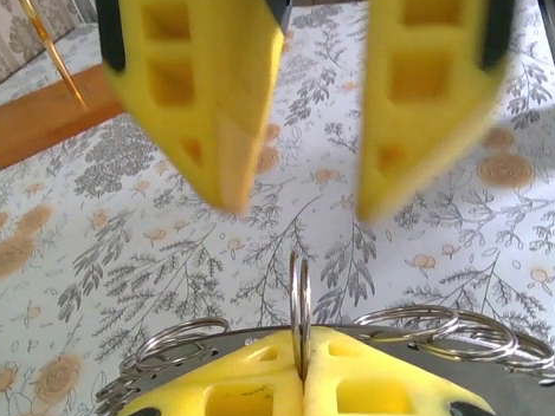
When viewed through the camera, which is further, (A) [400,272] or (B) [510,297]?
(A) [400,272]

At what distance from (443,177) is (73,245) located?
29.7 cm

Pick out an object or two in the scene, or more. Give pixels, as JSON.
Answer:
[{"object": "keyring", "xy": [301, 292]}]

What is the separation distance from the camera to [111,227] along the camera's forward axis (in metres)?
0.385

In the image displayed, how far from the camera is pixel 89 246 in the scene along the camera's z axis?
14.72 inches

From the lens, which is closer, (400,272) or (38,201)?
(400,272)

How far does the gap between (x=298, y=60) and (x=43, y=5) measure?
1.553 ft

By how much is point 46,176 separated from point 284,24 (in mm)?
397

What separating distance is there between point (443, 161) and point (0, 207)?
17.99 inches

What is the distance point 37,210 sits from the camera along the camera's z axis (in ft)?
1.388

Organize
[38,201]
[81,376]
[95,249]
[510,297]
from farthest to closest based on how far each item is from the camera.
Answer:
[38,201] > [95,249] > [81,376] > [510,297]

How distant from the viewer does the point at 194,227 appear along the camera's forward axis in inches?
14.33

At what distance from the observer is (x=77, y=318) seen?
323mm

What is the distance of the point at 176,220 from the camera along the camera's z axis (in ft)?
1.227

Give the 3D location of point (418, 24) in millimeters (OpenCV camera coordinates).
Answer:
(26, -34, 81)

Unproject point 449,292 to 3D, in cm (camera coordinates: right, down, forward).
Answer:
(10.4, 5.1, 27.6)

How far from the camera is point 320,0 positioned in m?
0.659

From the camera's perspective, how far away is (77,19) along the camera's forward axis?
0.798m
